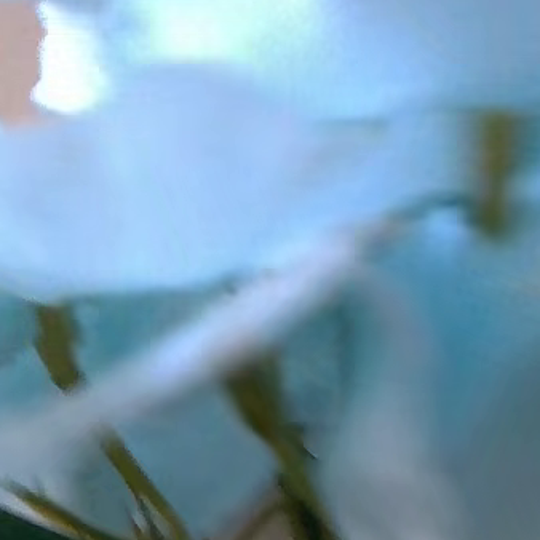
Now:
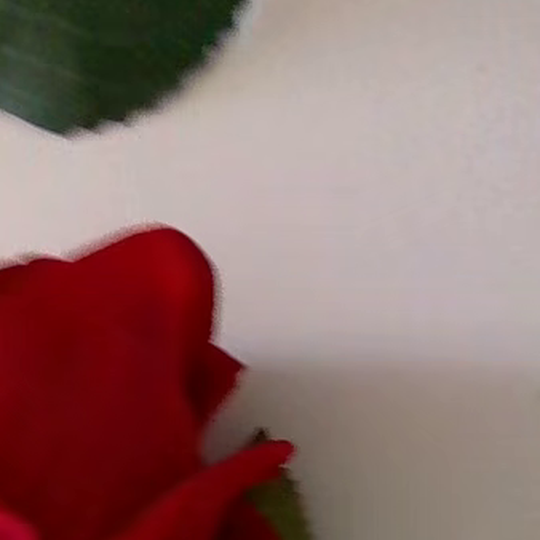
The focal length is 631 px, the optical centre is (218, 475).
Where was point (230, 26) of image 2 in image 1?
out of view
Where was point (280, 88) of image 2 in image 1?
out of view
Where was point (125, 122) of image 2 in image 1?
out of view
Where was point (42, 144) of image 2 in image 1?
out of view
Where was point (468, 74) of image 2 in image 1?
out of view
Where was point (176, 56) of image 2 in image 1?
out of view
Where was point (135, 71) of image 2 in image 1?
out of view
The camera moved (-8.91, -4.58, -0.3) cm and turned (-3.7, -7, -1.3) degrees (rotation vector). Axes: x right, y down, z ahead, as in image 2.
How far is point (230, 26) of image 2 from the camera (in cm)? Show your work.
Same point in image 1: out of view, so can't triangulate
Depth by eye ≈ 14.1 cm
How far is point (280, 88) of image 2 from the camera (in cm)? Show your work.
Same point in image 1: out of view, so can't triangulate
Depth by eye ≈ 14.0 cm
